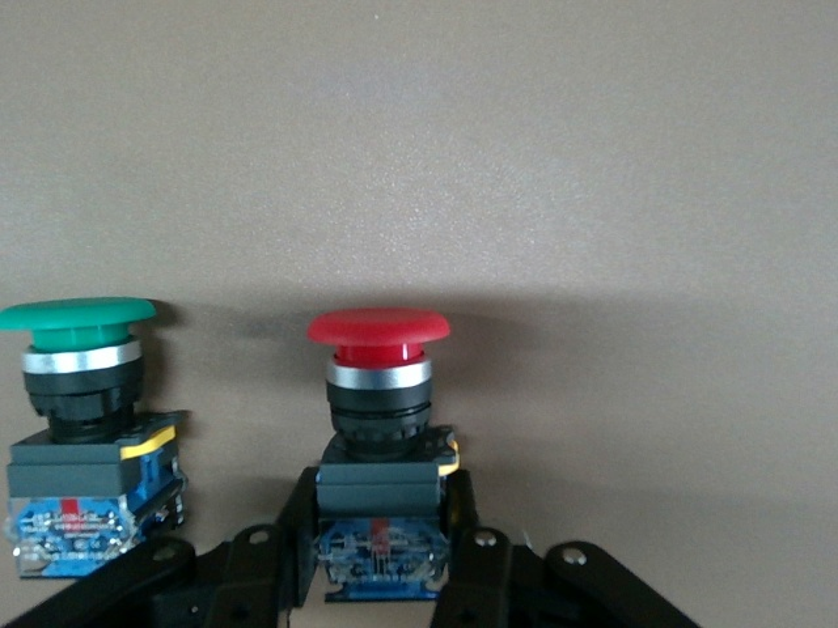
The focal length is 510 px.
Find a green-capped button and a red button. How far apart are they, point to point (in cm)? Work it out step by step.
Green-capped button: at (66, 323), depth ≈ 13.3 cm
Red button: at (373, 336), depth ≈ 13.2 cm
Offset in the image plane ≈ 8.2 cm
Depth offset = 13.3 - 13.2 = 0.1 cm
Straight-line distance = √(offset in the image plane² + depth offset²) = √(8.2² + 0.1²) = 8.2 cm
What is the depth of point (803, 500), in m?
0.155
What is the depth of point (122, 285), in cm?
16.2
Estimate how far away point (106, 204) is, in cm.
16.0
